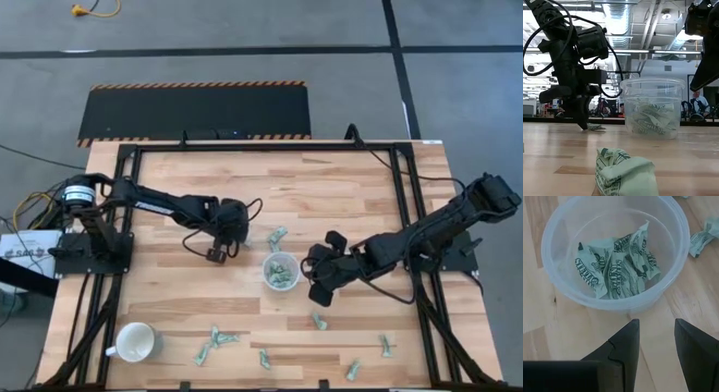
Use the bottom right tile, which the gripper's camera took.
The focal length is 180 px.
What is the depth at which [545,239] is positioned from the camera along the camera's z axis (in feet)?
0.449

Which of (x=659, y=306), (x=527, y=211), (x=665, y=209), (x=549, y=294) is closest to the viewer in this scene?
(x=665, y=209)

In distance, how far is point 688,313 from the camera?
18.4 centimetres

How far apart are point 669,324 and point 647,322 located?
24 millimetres

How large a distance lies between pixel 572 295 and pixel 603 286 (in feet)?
0.141

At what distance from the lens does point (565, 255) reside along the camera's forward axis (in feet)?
0.496

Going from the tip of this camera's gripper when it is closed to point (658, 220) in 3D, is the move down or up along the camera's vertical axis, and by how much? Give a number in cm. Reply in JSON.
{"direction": "up", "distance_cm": 8.1}

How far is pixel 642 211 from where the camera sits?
15.4 cm

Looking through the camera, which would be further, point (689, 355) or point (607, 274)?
point (607, 274)

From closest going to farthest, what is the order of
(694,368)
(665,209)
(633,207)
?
(694,368) < (665,209) < (633,207)

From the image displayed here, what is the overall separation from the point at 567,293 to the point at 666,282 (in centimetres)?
6.5

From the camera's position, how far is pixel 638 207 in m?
0.153

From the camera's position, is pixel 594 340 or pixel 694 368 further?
pixel 594 340

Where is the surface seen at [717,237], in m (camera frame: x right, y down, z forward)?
(0.118, -0.069, 0.204)

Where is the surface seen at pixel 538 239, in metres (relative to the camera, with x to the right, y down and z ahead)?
(-0.108, -0.072, 0.248)

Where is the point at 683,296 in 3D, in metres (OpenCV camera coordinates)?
(0.070, 0.003, 0.191)

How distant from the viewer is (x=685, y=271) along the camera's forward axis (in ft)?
0.654

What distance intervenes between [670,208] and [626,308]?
0.081 meters

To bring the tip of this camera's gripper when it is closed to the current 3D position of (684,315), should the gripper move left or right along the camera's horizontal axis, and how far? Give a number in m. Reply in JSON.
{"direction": "right", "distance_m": 0.046}

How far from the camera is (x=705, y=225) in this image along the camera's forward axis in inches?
7.91

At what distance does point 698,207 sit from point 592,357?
9.37 inches

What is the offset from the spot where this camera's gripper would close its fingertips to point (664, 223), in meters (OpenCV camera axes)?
(0.012, -0.076, 0.033)

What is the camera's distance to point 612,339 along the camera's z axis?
0.077 m

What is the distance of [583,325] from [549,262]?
9.2cm

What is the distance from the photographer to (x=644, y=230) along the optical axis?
0.163 metres

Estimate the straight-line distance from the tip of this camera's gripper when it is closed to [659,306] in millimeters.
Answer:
88
